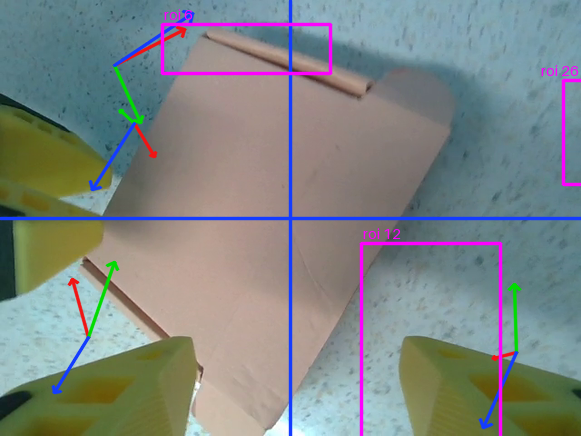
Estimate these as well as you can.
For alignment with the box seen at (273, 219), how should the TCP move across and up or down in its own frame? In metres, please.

About 0.010 m left and 0.003 m up.

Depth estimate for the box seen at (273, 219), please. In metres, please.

The box seen at (273, 219) sits about 0.159 m away.

